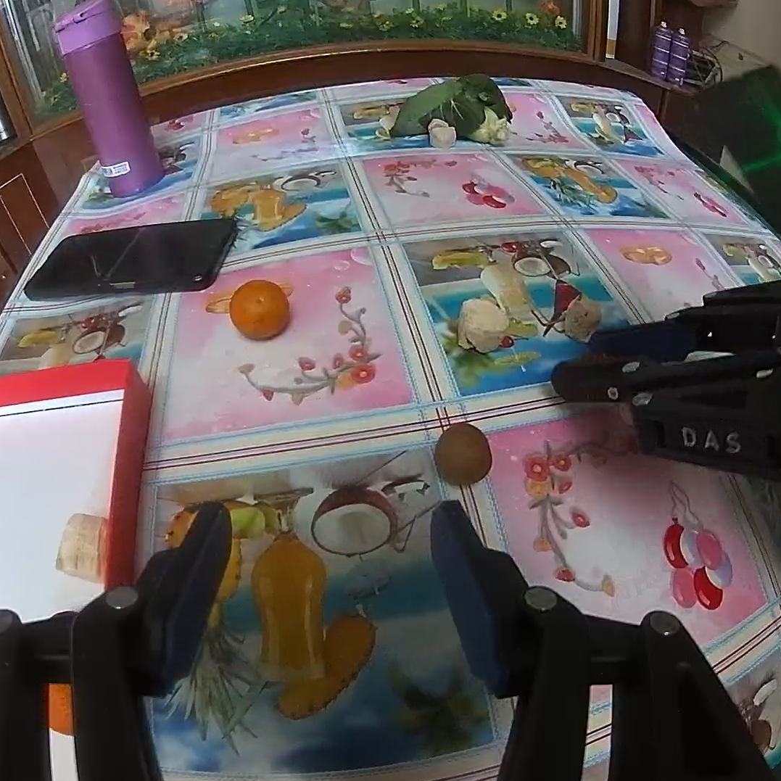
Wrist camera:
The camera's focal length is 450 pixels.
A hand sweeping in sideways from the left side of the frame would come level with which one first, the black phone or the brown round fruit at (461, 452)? the black phone
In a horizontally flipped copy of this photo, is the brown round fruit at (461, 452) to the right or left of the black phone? left
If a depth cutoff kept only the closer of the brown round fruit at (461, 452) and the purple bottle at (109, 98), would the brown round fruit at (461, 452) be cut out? no
